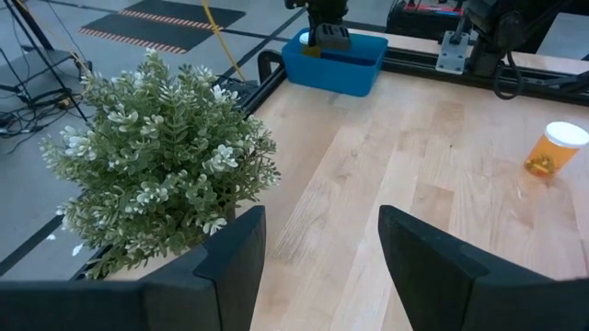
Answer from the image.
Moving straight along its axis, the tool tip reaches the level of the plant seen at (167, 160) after 12 cm.
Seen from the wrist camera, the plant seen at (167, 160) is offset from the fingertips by 11 cm to the left.
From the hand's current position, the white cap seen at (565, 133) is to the right.
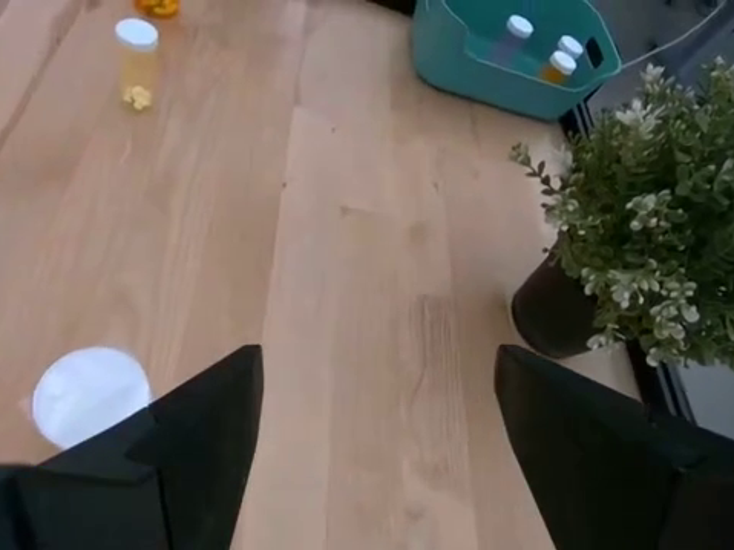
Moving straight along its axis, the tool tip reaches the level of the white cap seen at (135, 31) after 27 cm.
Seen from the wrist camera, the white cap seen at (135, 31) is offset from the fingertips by 14 cm to the left.
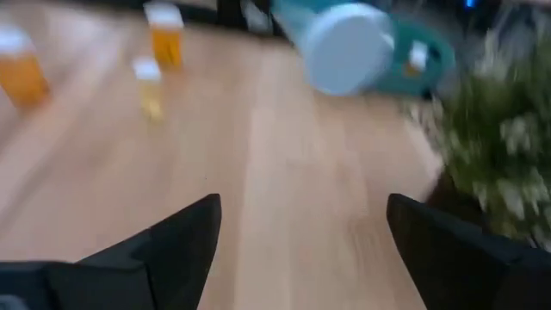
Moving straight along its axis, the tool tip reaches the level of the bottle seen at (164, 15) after 33 cm.
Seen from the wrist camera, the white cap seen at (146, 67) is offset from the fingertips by 15 cm to the left.
